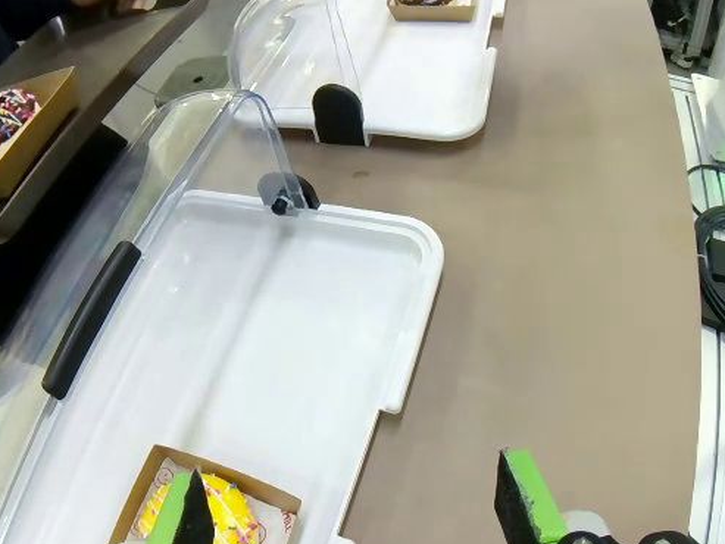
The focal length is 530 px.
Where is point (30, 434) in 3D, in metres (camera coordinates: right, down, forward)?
(-0.306, 0.145, 0.406)

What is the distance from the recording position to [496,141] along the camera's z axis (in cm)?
56.2

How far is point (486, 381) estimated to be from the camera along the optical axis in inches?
16.23

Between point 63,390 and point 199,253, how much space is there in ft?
0.622

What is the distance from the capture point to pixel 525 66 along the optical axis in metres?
0.637

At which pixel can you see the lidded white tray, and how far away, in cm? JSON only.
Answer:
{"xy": [416, 303], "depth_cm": 43.2}

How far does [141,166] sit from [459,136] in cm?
36.7

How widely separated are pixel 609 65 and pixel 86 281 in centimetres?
69.5

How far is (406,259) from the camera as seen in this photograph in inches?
18.57

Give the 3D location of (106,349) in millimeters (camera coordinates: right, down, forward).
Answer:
(-244, 71, 465)

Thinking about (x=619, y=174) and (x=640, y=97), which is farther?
(x=640, y=97)

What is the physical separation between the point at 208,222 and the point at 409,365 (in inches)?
10.54

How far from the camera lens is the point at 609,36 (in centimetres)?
67.1

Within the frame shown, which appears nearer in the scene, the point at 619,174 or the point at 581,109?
the point at 619,174

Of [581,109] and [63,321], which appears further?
[581,109]

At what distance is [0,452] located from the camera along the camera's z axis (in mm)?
405

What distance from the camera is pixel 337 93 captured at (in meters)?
0.536

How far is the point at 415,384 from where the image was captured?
0.418 meters

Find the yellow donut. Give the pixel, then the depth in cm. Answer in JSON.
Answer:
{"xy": [231, 538], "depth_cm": 32.7}
